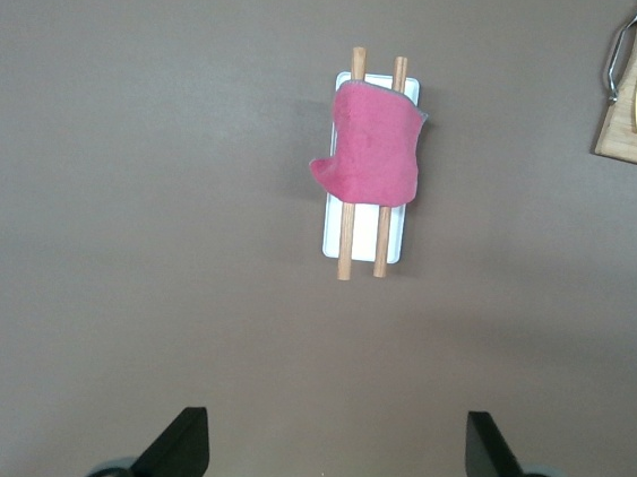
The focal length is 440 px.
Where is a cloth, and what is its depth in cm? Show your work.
Location: (370, 168)
Opposite edges: (355, 203), (390, 90)
Span in the image = √((390 − 355)² + (203 − 90)²) = 118 px
Real span ≈ 12.1 cm
Depth = focal length × real span ÷ span in the image = 440 × 12.1 ÷ 118 = 45.1 cm
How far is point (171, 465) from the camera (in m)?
0.124
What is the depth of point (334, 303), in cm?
62.5
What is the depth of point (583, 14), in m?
0.537
